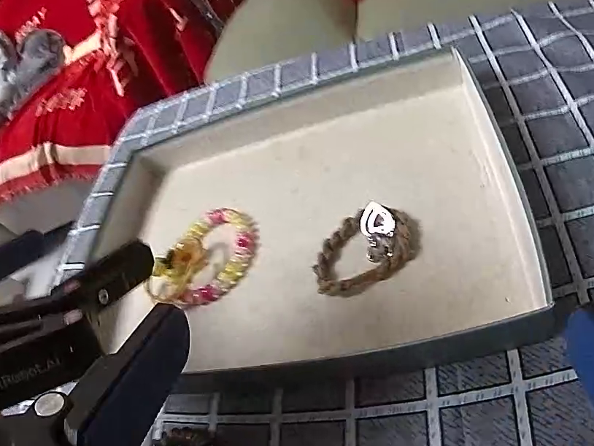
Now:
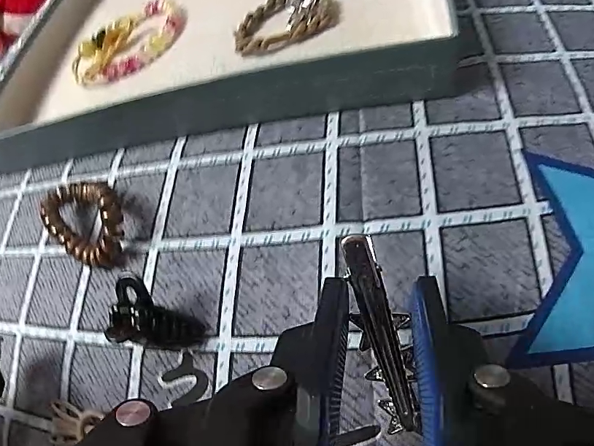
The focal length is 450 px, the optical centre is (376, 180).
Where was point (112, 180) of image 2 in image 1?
[212, 426]
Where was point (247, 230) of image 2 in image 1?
out of view
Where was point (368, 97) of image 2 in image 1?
[463, 355]
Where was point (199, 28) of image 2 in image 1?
[273, 250]
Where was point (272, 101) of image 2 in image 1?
[370, 365]
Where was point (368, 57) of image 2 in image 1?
[465, 335]
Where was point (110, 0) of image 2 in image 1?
[169, 189]
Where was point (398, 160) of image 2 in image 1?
[497, 420]
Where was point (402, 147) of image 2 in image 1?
[501, 406]
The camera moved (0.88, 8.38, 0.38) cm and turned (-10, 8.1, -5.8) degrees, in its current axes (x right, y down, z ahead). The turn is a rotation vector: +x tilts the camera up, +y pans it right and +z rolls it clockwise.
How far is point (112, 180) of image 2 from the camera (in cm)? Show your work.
In image 1: (212, 426)
Lens distortion: too large to triangulate
Depth ≈ 20.2 cm
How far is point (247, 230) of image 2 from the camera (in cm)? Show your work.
In image 1: out of view, so can't triangulate
Depth ≈ 17.7 cm
